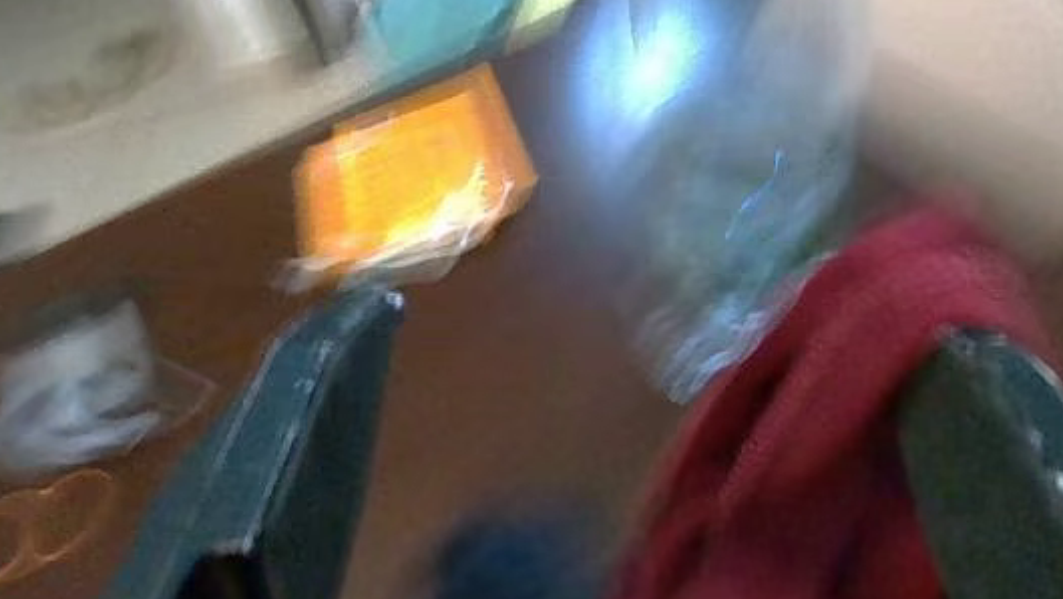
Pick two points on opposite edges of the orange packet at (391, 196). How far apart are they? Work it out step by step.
Physical span: about 15.8 cm
Edge pixels: (295, 236), (522, 143)
Span in the image = sqrt((522 - 295)^2 + (236 - 143)^2) = 245 px
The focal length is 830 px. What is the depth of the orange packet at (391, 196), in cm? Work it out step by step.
Distance from the camera = focal length * physical span / span in the image = 830 * 15.8 / 245 = 53.5 cm
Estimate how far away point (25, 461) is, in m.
0.44
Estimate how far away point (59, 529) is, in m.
0.41
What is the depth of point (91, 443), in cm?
43.9
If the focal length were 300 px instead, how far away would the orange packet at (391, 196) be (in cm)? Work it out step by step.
Distance from the camera = focal length * physical span / span in the image = 300 * 15.8 / 245 = 19.3 cm
